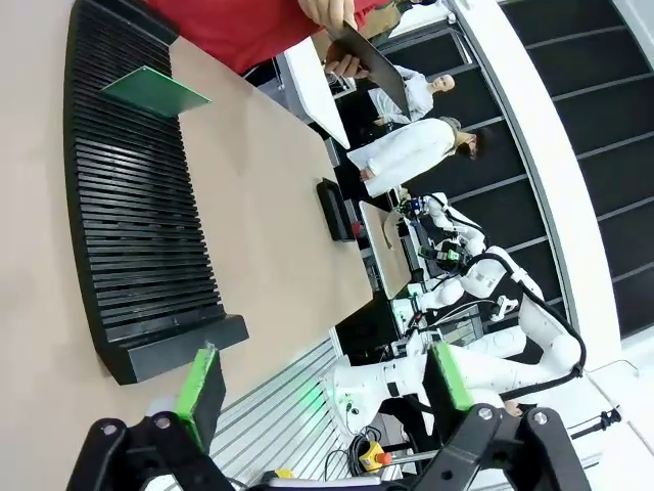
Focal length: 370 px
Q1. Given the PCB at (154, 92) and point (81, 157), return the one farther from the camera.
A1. The PCB at (154, 92), it's more distant.

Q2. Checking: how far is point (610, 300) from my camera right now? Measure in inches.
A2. Around 152.1 in.

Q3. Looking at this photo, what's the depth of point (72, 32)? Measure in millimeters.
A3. Maybe 292 mm.

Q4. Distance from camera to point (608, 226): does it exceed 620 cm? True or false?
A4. False.

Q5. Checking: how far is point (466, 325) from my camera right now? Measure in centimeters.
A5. Somewhere near 283.0 cm.

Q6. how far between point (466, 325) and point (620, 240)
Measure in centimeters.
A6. They're about 311.9 cm apart.

